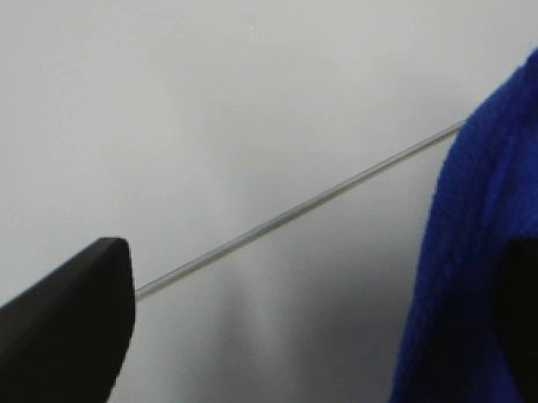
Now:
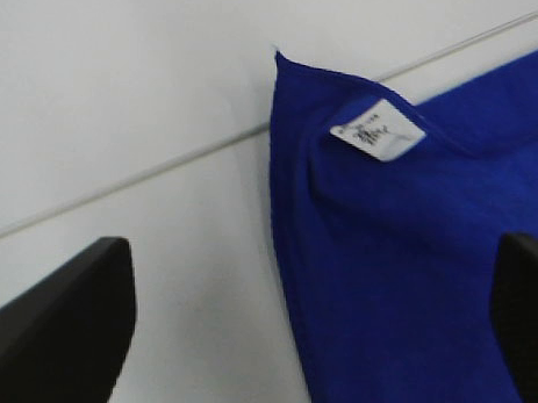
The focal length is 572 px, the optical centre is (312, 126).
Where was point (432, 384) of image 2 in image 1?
out of view
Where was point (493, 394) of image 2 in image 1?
out of view
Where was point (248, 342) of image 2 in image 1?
out of view
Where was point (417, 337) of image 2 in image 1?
out of view
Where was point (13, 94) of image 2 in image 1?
out of view
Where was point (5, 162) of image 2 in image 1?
out of view
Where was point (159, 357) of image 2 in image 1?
out of view
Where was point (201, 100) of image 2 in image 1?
[188, 204]
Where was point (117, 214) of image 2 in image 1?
hidden
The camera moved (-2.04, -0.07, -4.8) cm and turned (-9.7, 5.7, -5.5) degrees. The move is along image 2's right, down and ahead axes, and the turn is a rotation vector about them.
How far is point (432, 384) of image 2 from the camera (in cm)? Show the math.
Same point in image 1: out of view, so can't triangulate
Depth by eye ≈ 22.5 cm
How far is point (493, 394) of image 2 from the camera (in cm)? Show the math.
Same point in image 1: out of view, so can't triangulate
Depth by eye ≈ 22.4 cm
